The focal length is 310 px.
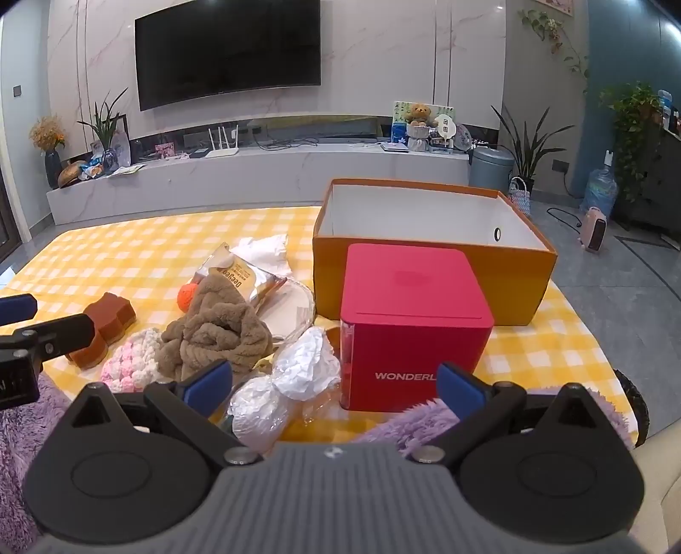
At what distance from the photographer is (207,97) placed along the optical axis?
5.380ft

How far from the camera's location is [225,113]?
1.717 m

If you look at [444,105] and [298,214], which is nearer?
[298,214]

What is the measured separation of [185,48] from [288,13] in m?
0.644

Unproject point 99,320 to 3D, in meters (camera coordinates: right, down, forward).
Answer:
(-0.308, 0.044, 0.332)

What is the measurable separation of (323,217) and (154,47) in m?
2.000

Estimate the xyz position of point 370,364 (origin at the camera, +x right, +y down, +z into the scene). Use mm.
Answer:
(26, 61, 246)

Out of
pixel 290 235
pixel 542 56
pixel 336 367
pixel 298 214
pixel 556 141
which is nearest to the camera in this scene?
pixel 336 367

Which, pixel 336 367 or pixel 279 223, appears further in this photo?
pixel 279 223

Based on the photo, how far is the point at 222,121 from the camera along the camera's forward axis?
5.734ft

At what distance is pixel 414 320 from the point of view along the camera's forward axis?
0.732ft

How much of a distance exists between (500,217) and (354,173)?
1.359 meters

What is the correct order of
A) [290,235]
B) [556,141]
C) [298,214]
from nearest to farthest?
1. [290,235]
2. [298,214]
3. [556,141]

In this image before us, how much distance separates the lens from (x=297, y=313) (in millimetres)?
386

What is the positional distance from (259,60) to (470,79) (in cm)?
126.8

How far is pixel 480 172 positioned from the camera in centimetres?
151.1

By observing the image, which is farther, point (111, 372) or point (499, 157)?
point (499, 157)

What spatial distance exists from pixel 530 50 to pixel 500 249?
7.006 ft

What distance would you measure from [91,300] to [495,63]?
2.264 m

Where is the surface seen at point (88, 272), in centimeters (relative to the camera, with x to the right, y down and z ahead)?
(-48.2, -2.7, 48.5)

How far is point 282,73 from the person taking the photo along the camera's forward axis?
4.938 ft

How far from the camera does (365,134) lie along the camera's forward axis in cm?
183.3

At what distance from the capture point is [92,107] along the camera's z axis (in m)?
1.536
